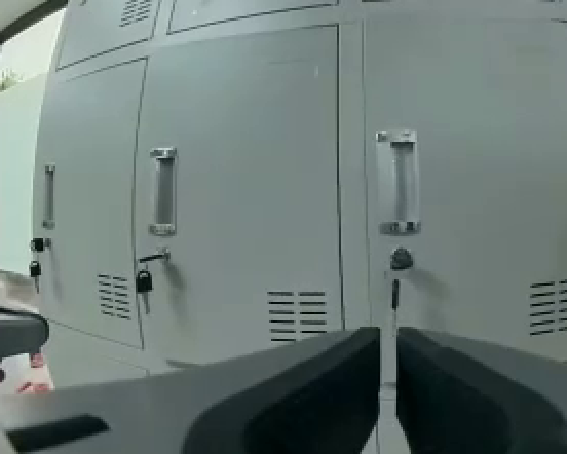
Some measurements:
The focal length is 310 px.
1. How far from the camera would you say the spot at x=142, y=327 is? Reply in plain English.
From the lens, the spot at x=142, y=327 is about 45.7 centimetres away.
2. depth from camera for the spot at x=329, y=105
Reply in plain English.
Measured from the camera, the spot at x=329, y=105 is 33.4 centimetres away.
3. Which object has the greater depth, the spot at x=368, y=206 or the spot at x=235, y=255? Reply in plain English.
Out of the spot at x=368, y=206 and the spot at x=235, y=255, the one further from the camera is the spot at x=235, y=255.
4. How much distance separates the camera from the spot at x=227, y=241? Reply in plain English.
From where the picture was taken, the spot at x=227, y=241 is about 38.6 centimetres away.
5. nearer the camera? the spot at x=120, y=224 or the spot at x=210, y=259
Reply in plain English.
For the spot at x=120, y=224 versus the spot at x=210, y=259, closer to the camera is the spot at x=210, y=259.
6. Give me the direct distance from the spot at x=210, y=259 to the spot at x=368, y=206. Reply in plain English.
The segment joining the spot at x=210, y=259 and the spot at x=368, y=206 has a length of 20.2 centimetres.
